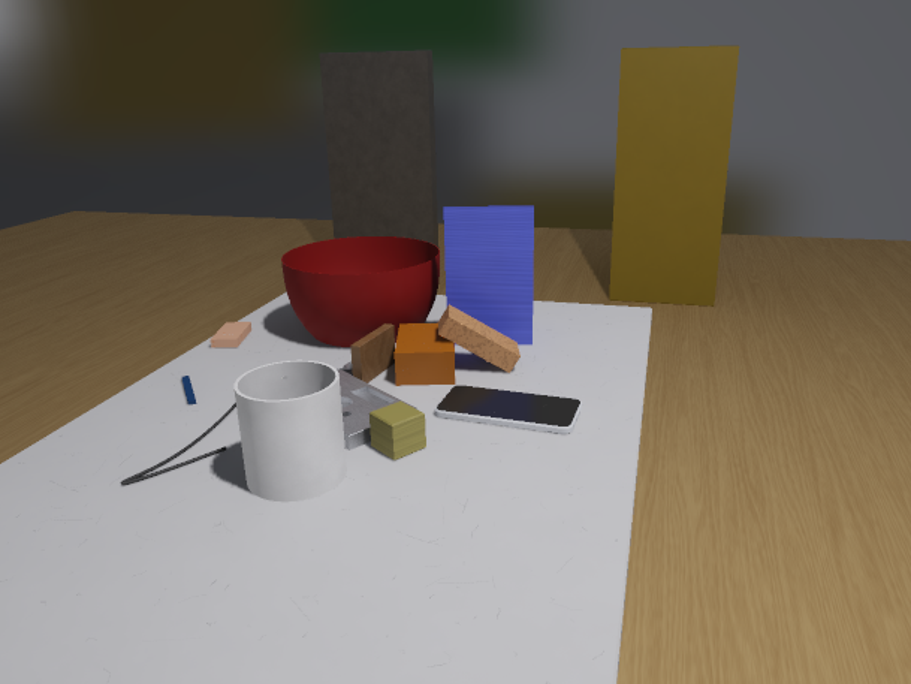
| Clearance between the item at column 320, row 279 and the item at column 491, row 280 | 0.6 inches |
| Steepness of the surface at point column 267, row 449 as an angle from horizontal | 90 degrees |
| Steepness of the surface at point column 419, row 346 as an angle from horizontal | 2 degrees |
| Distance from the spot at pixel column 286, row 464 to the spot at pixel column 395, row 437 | 4.4 inches |
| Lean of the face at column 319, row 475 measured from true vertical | 0 degrees |
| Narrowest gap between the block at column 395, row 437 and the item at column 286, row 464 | 1.4 inches |
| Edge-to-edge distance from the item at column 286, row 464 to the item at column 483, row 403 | 4.9 inches |
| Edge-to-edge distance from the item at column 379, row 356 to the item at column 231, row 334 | 8.4 inches |
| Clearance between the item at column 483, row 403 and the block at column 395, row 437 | 2.0 inches |
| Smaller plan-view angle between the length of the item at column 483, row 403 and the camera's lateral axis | 19 degrees |
